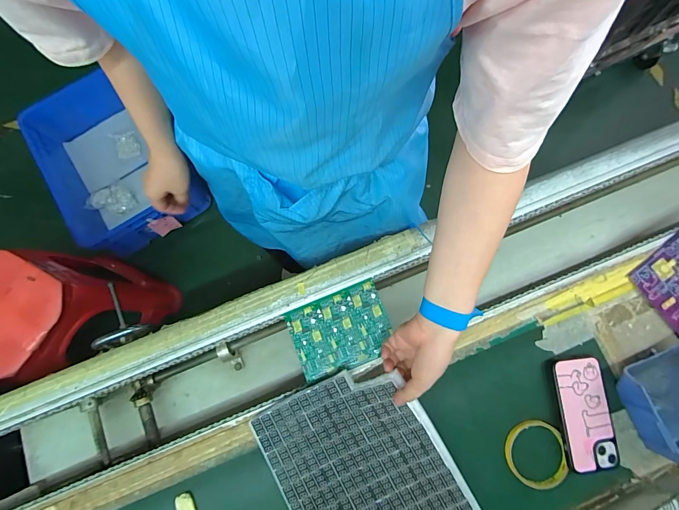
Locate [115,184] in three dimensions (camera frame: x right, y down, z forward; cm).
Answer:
(-83.9, -26.2, 131.1)

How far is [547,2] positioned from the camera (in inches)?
6.98

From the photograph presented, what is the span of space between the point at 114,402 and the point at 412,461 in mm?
522

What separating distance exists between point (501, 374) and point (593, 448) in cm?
14.3

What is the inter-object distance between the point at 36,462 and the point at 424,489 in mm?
646

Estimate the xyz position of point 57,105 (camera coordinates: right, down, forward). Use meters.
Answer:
(-0.997, -0.526, 1.243)

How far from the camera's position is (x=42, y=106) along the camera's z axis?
1212 millimetres

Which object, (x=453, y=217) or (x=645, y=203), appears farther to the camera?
(x=645, y=203)

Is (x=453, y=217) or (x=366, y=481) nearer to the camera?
(x=453, y=217)

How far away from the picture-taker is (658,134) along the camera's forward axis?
0.570 meters

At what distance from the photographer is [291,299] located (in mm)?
535

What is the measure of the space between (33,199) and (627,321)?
73.35 inches

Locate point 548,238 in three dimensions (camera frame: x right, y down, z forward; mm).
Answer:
(401, -31, 648)

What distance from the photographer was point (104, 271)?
1115 mm

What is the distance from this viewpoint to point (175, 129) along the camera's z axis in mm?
477

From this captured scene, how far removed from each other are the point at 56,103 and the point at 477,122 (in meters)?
1.528

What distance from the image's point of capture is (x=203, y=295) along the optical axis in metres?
1.271

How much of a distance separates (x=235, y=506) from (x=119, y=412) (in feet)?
0.920

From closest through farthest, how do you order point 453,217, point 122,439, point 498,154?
1. point 498,154
2. point 453,217
3. point 122,439

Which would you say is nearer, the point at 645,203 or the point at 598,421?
the point at 598,421

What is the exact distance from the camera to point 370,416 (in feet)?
1.470

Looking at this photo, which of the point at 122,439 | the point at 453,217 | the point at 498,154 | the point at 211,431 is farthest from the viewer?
the point at 122,439

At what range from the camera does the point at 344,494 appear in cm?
45.5
